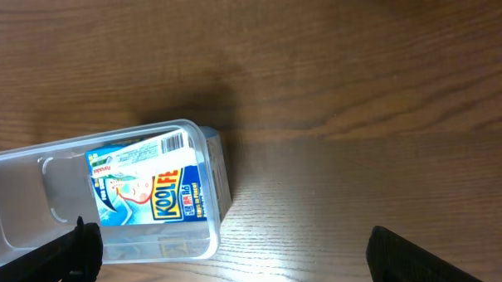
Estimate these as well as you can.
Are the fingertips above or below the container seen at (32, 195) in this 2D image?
below

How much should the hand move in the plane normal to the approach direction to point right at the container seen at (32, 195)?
left 30.4 centimeters and down 16.0 centimeters

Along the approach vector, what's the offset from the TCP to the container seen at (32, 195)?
26.1 centimeters

